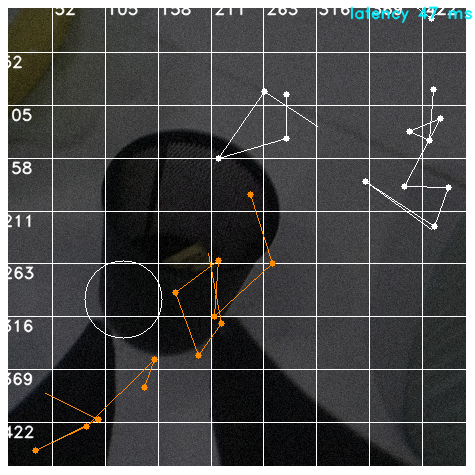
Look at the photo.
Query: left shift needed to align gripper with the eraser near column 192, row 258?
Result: No
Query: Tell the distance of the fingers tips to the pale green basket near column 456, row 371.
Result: 18.0 centimetres
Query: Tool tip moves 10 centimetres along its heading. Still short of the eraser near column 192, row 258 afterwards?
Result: Yes
